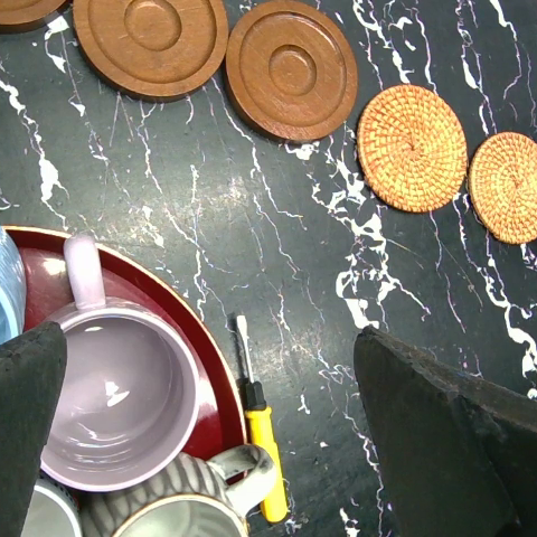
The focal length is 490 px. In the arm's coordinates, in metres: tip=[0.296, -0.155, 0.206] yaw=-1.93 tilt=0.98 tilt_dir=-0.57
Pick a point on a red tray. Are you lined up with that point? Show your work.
Red tray: at (131, 284)
Going straight down, the gripper lands at: (151, 322)
Gap right in the image ≈ -0.001 m
Gap up in the image ≈ 0.022 m
Image right, in the arm's axes = (cos(yaw), sin(yaw)) = (cos(-1.93), sin(-1.93)) = (-0.352, -0.936)
Image up, in the arm's axes = (-sin(yaw), cos(yaw)) = (0.936, -0.352)
Move = gap right × image right + gap up × image up = -0.001 × (-0.352, -0.936) + 0.022 × (0.936, -0.352) = (0.021, -0.007) m
New position = tip + move = (0.296, -0.155) + (0.021, -0.007) = (0.317, -0.162) m
Distance to move = √(0.021² + (-0.007)²) = 0.022 m
Lined up (within 0.02 m)? 0.022 ≥ 0.02, so no
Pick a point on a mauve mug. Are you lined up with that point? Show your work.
Mauve mug: at (128, 405)
Going straight down, the gripper lands at: (151, 322)
Gap right in the image ≈ -0.005 m
Gap up in the image ≈ -0.051 m
Image right, in the arm's axes = (cos(yaw), sin(yaw)) = (cos(-1.93), sin(-1.93)) = (-0.352, -0.936)
Image up, in the arm's axes = (-sin(yaw), cos(yaw)) = (0.936, -0.352)
Move = gap right × image right + gap up × image up = -0.005 × (-0.352, -0.936) + (-0.051) × (0.936, -0.352) = (-0.046, 0.023) m
New position = tip + move = (0.296, -0.155) + (-0.046, 0.023) = (0.250, -0.132) m
Distance to move = √((-0.046)² + 0.023²) = 0.051 m
Lined up (within 0.02 m)? 0.051 ≥ 0.02, so no
